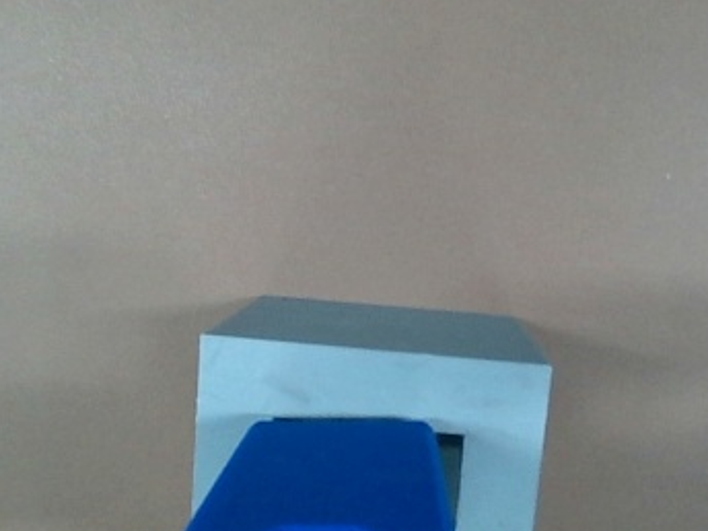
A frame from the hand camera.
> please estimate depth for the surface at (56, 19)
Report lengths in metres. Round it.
0.27 m
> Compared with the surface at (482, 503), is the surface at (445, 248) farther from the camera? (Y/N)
Y
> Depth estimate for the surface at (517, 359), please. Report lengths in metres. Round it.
0.20 m
